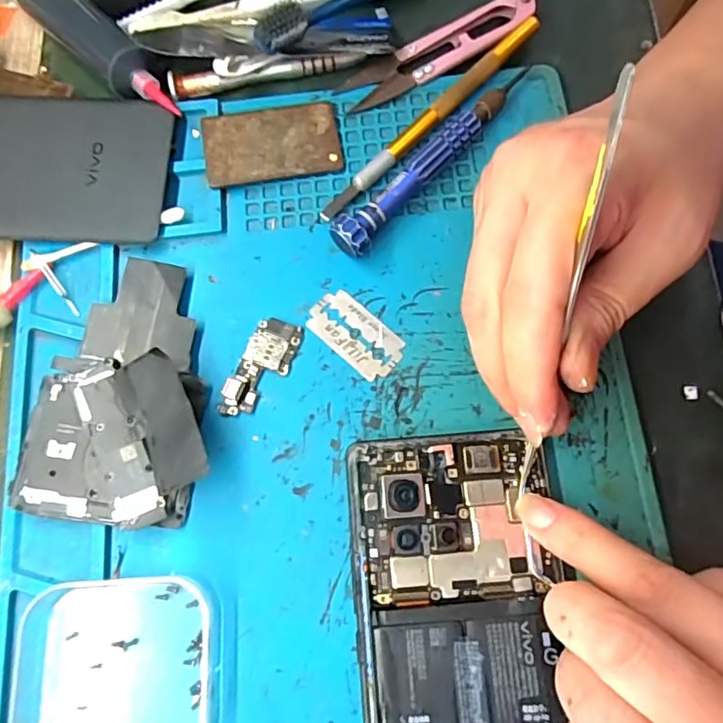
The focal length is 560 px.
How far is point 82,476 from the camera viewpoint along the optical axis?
0.21m

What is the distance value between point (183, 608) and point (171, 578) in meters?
0.01

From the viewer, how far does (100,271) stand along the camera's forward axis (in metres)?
0.24

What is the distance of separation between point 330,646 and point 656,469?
13.9 centimetres

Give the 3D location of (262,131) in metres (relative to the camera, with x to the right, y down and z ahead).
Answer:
(-0.045, -0.105, 0.255)

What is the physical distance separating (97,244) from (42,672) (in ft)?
0.55

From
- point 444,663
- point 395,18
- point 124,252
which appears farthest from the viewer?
point 395,18

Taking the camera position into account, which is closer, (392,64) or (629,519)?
(629,519)

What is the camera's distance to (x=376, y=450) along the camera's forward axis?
213 millimetres

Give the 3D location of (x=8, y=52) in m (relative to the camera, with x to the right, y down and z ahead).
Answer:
(-0.180, -0.158, 0.286)

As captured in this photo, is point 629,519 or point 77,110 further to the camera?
point 77,110

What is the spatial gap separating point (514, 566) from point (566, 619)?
0.118 ft

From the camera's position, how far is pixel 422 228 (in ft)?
0.80

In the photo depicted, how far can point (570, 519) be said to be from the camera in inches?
7.55

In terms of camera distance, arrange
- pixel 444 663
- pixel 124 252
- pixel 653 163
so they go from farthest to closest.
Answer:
pixel 124 252
pixel 444 663
pixel 653 163

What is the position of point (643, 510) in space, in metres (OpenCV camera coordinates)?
(0.105, 0.055, 0.208)

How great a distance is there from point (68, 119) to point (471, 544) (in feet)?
0.83

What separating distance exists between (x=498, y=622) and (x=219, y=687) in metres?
0.10

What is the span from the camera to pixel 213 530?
214mm

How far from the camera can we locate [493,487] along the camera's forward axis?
0.21 m

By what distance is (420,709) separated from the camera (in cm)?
18.8

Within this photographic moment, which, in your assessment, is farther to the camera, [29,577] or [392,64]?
[392,64]

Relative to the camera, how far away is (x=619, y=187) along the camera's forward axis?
6.47 inches
